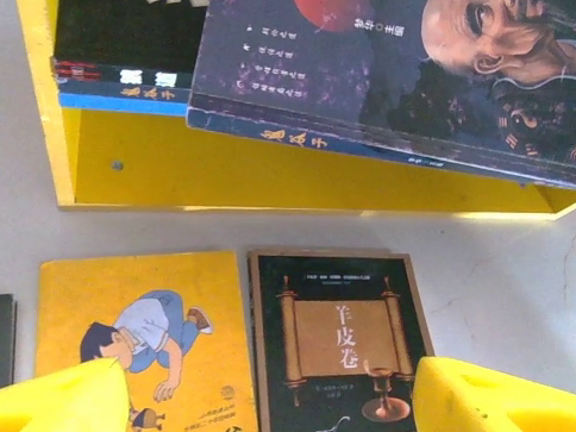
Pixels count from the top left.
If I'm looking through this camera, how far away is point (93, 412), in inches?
Estimated at 3.0 in.
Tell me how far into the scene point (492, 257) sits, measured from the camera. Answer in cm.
It's 47.6 cm away.
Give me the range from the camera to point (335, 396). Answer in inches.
Point (335, 396) sits about 13.7 in away.
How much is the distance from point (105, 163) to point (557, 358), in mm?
About 441 mm apart.
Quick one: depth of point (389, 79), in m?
That's 0.200 m.
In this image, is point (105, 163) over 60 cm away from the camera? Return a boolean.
false
